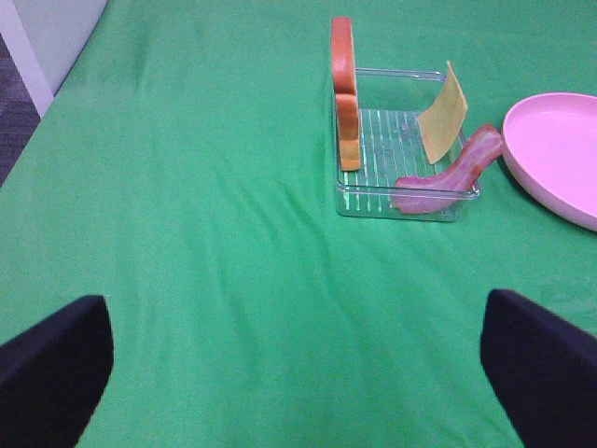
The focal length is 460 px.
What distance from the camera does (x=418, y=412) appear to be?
346mm

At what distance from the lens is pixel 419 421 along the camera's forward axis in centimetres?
34.2

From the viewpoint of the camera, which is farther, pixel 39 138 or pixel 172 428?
pixel 39 138

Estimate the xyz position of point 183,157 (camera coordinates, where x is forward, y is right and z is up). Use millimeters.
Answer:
(506, -125, 51)

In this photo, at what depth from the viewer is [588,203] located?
483mm

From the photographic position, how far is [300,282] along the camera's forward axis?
412 millimetres

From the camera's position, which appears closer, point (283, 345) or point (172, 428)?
point (172, 428)

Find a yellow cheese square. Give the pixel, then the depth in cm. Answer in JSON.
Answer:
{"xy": [443, 117], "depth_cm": 51.4}

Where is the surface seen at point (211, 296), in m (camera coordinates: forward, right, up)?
(0.399, -0.074, -0.080)

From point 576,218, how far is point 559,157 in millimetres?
105

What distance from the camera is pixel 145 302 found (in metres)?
0.39

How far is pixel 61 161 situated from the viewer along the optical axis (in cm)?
49.1

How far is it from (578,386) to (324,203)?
0.39 meters

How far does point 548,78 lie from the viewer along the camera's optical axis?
63.7 centimetres

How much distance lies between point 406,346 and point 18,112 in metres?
1.52

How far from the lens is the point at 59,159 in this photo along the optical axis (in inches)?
19.44

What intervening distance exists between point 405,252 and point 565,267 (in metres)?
0.15

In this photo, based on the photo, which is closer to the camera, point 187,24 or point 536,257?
point 536,257
